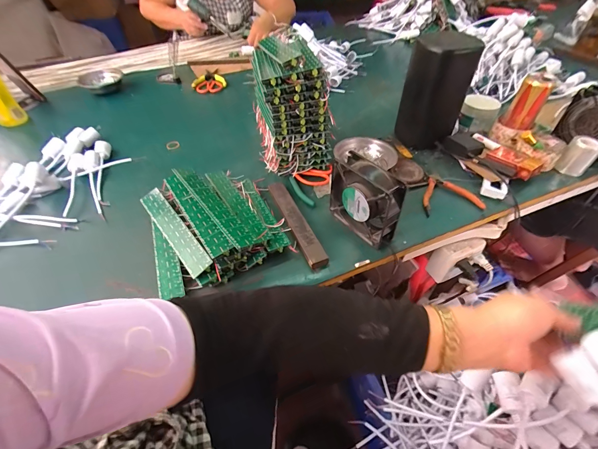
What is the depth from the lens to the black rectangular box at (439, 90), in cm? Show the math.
Edges: (455, 30), (411, 148)
Actual size across the line of sight ≈ 26.6 cm
Apparent size = √((455 − 411)² + (148 − 30)²) = 126 px
Focal length ≈ 300 px
Depth = focal length × actual size ÷ apparent size = 300 × 26.6 ÷ 126 = 63.3 cm
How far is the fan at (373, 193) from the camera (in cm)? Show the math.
Edges: (332, 173), (397, 222)
Actual size across the line of sight ≈ 13.4 cm
Apparent size = √((397 − 332)² + (222 − 173)²) = 81 px
Depth = focal length × actual size ÷ apparent size = 300 × 13.4 ÷ 81 = 49.6 cm
